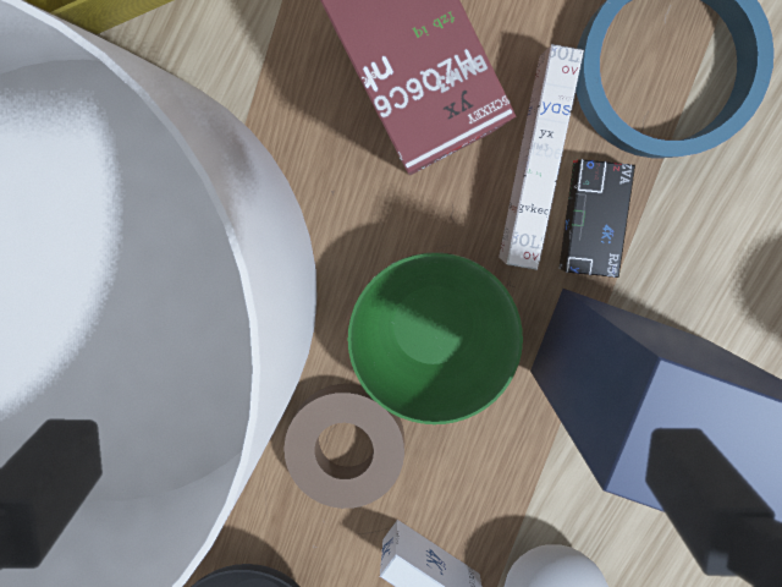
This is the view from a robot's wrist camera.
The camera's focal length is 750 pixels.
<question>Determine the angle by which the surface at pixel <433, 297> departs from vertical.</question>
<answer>About 90°</answer>
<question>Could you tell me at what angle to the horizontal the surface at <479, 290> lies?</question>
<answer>About 49°</answer>
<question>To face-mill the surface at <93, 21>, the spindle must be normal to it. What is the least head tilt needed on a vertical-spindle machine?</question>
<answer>About 90°</answer>
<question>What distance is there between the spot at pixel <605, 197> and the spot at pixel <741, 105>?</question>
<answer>About 7.7 cm</answer>
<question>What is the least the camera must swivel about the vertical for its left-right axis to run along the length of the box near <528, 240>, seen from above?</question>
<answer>About 80°</answer>
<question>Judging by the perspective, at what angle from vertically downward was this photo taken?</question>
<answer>About 9°</answer>
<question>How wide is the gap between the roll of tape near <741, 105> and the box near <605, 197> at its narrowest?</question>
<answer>About 0.7 cm</answer>
